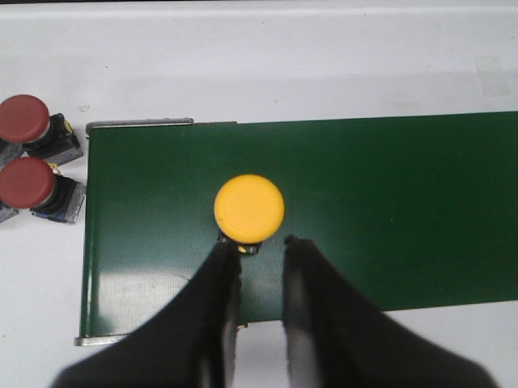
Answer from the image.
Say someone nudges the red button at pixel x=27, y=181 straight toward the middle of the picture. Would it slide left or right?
right

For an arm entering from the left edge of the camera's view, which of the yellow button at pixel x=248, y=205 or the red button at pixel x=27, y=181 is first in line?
the red button

